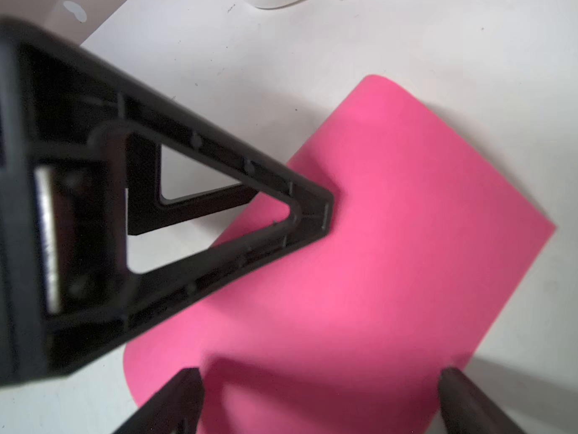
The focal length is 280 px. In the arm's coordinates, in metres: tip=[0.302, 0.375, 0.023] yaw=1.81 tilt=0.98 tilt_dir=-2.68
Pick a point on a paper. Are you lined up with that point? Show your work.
Paper: at (392, 255)
Spot straight below the gripper: (323, 381)
Offset right in the picture: about 0.028 m
Offset up in the picture: about 0.040 m
Picture right, in the arm's axes = (cos(yaw), sin(yaw)) = (cos(1.81), sin(1.81)) = (-0.237, 0.972)
Picture up, in the arm's axes = (-sin(yaw), cos(yaw)) = (-0.972, -0.237)
Move = offset right * picture right + offset up * picture up = 0.028 * (-0.237, 0.972) + 0.040 * (-0.972, -0.237) = (-0.046, 0.018) m
Goal = tip + move = (0.302, 0.375) + (-0.046, 0.018) = (0.256, 0.393) m
Length of the move = sqrt((-0.046)^2 + 0.018^2) = 0.049 m
Lined up (within 0.02 m)? 0.049 >= 0.02, so no
